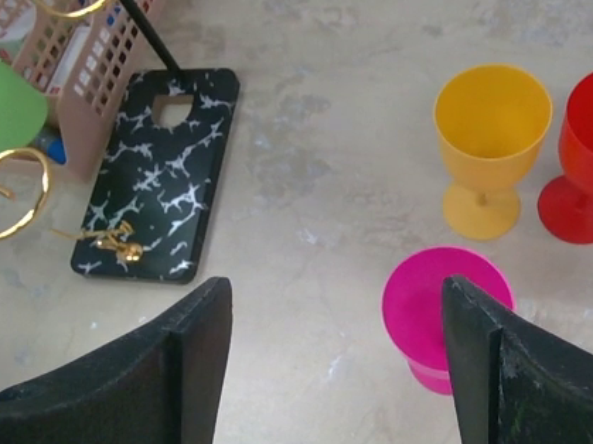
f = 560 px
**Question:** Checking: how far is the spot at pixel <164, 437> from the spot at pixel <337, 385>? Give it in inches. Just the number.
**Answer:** 16.9

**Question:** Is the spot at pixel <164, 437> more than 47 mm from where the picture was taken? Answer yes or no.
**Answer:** yes

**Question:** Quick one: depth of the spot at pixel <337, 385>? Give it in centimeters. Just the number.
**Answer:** 50.5

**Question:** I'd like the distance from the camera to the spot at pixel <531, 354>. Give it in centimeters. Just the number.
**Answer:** 8.8

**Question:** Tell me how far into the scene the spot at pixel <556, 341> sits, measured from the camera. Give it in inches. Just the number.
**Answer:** 3.7

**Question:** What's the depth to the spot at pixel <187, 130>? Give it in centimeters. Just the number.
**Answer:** 64.3

